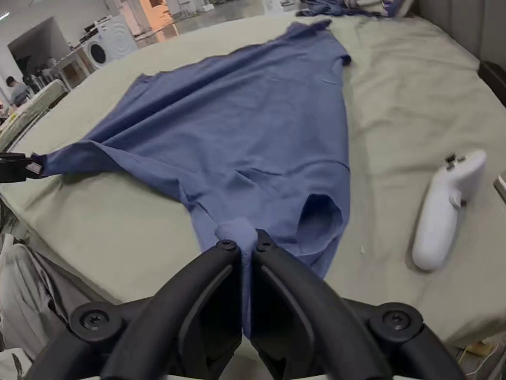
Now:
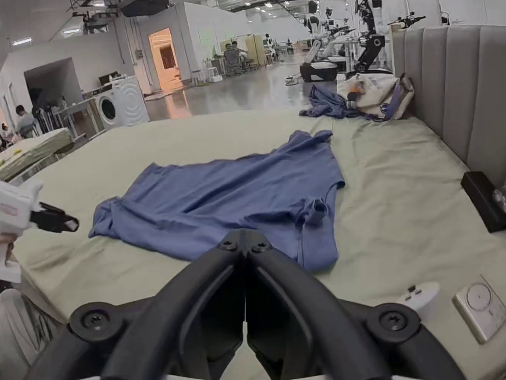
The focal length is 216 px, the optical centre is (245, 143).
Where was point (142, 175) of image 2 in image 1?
[130, 88]
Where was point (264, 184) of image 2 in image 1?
[261, 67]
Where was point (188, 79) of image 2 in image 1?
[178, 13]
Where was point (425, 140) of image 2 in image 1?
[434, 34]
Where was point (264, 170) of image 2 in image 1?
[261, 55]
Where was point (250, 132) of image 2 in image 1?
[243, 33]
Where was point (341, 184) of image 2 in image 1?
[347, 59]
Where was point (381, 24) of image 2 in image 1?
out of view
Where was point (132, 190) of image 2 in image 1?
[119, 103]
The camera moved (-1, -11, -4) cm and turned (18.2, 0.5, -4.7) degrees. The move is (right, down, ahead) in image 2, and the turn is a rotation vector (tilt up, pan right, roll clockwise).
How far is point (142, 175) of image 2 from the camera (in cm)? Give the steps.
Match in image 1: (130, 88)
Lens distortion: too large to triangulate
Estimated depth ≈ 65.6 cm
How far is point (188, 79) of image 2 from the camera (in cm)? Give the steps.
Match in image 1: (178, 13)
Lens distortion: too large to triangulate
Estimated depth ≈ 692.7 cm
